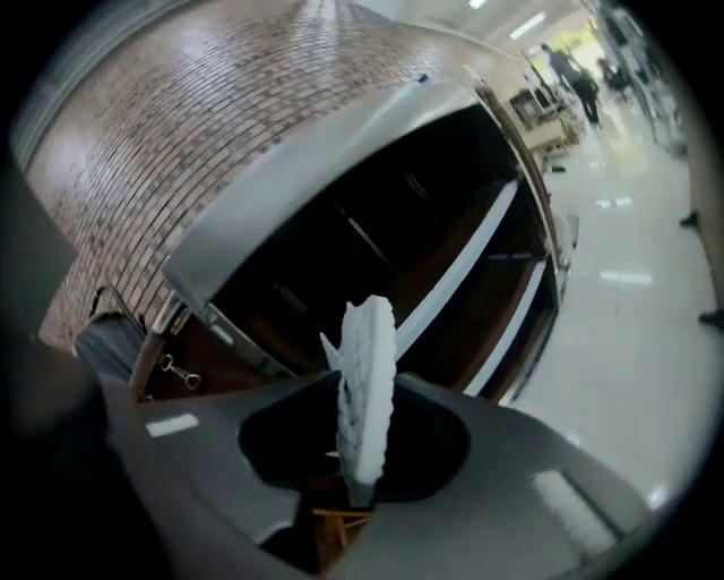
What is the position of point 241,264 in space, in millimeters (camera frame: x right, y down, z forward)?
(-136, -26, 169)

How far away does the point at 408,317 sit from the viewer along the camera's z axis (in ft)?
0.982

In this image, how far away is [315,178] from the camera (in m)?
0.176

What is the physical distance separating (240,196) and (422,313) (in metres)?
0.324

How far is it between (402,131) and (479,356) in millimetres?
560

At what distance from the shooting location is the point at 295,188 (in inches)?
6.75

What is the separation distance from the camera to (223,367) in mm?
193

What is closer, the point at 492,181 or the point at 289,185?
the point at 289,185

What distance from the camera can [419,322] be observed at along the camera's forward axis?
298 millimetres

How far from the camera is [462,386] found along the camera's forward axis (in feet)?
1.269

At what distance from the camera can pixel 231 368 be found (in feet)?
0.647

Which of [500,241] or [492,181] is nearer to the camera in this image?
[492,181]

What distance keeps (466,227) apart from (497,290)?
0.312m

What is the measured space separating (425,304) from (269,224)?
0.278 m

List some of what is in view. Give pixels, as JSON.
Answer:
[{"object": "slipper", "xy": [369, 384]}]

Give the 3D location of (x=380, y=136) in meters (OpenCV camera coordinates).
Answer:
(0.026, -0.214, 0.194)

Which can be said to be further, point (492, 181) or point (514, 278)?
point (514, 278)

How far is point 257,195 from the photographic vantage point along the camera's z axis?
6.29 inches
